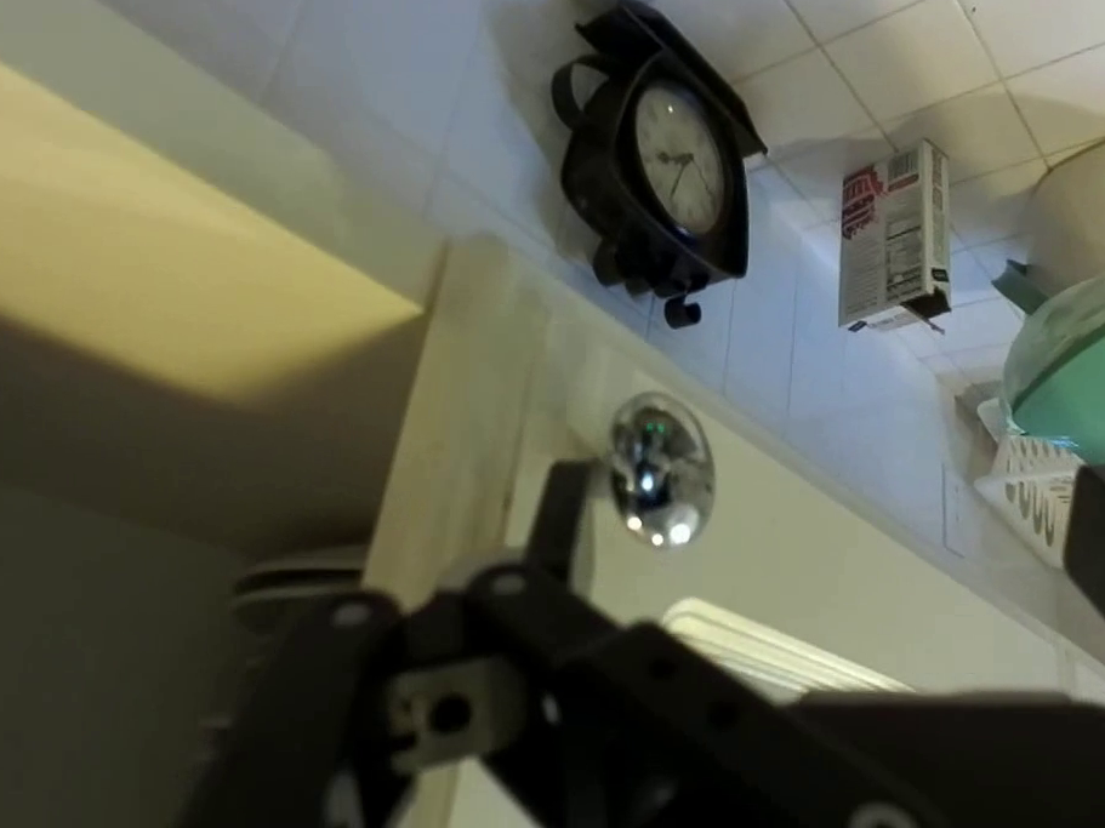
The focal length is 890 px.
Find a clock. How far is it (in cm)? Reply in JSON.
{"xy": [666, 138], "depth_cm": 70.3}
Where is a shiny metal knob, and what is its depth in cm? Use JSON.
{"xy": [660, 454], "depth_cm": 17.3}
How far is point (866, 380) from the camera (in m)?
1.03
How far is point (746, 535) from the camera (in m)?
0.22
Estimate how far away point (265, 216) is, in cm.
15.7
